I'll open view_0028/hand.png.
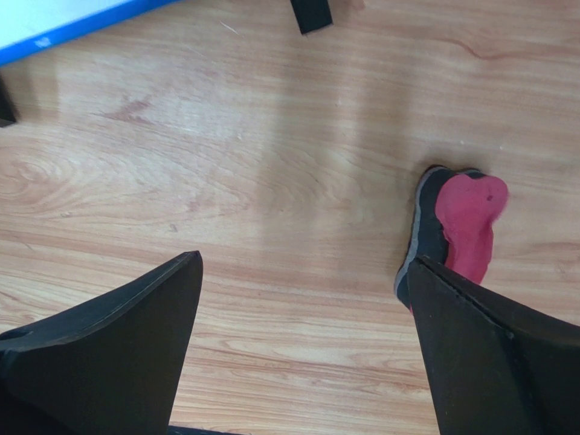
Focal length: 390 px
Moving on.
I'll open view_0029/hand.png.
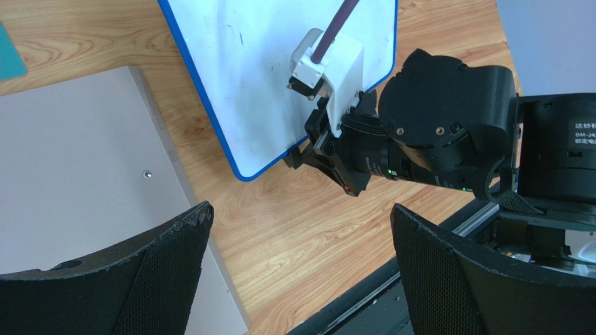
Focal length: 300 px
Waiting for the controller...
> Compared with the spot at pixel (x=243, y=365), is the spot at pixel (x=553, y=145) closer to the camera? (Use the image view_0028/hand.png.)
Yes.
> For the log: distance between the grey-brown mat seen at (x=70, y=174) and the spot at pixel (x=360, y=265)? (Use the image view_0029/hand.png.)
Estimated: 35.9 cm.
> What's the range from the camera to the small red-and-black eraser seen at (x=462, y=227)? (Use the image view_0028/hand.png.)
Approximately 17.6 cm.
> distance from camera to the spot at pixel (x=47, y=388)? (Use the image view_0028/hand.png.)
I'd estimate 6.3 cm.
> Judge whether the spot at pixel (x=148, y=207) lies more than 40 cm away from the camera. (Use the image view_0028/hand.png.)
No.
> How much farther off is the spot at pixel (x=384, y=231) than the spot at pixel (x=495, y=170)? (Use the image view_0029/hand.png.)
Roughly 26.7 cm farther from the camera.
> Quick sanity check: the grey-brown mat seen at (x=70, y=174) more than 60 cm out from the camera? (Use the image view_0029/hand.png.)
No.
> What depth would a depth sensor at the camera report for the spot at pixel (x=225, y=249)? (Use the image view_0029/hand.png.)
Maybe 34.6 cm.
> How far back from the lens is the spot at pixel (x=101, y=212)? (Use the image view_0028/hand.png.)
I'd estimate 20.6 cm.
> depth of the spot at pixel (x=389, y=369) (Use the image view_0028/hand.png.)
The depth is 23.3 cm.
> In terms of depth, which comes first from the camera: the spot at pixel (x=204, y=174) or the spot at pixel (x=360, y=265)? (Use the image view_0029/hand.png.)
The nearer one is the spot at pixel (x=204, y=174).
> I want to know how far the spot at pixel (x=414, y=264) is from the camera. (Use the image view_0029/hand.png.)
11.6 cm from the camera.
